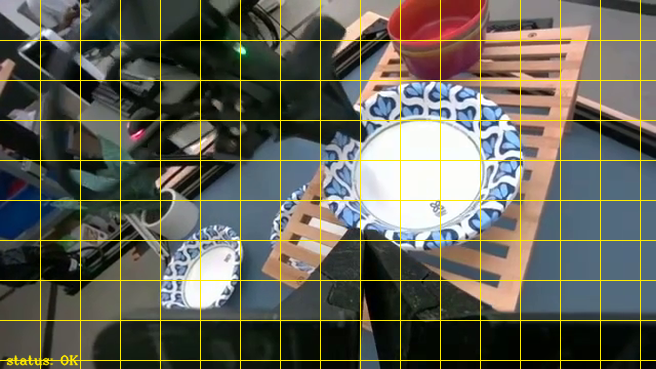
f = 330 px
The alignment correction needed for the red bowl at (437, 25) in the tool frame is 5in to the right and 4in up.
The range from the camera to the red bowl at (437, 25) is 18in.
